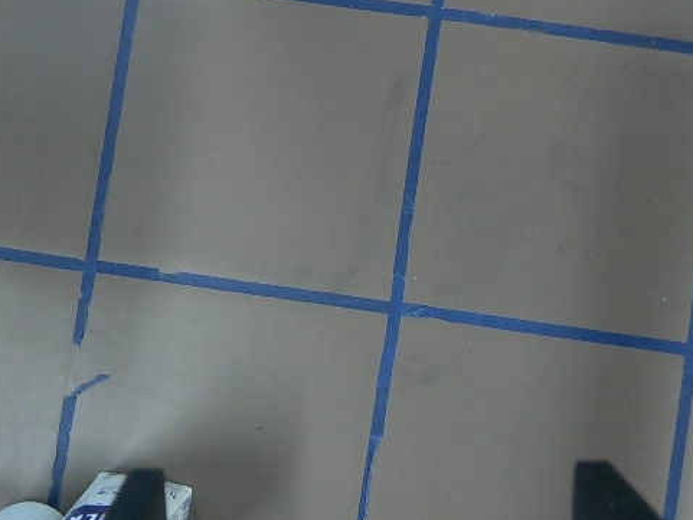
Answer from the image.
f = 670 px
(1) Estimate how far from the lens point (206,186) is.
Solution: 20.9 inches or so.
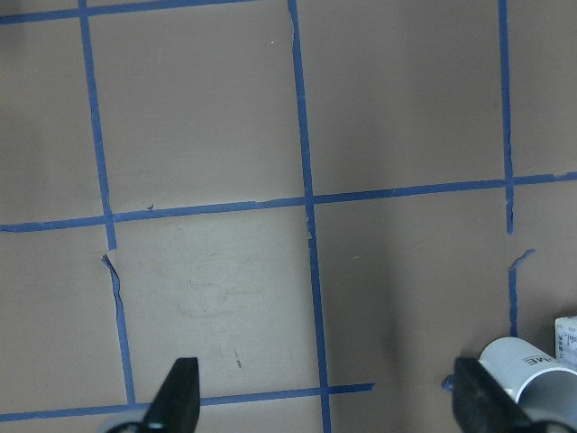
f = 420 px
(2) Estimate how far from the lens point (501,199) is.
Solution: 19.9 inches or so.
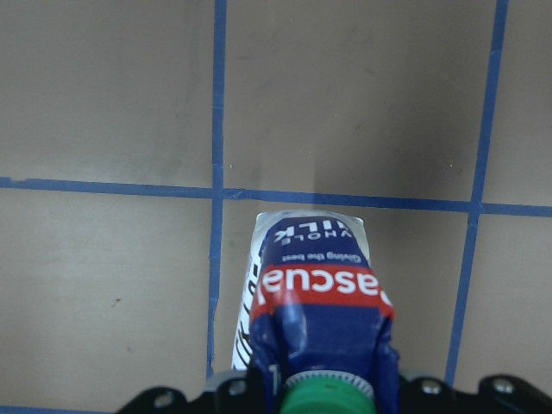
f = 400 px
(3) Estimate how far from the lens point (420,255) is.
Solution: 15.0 inches or so.
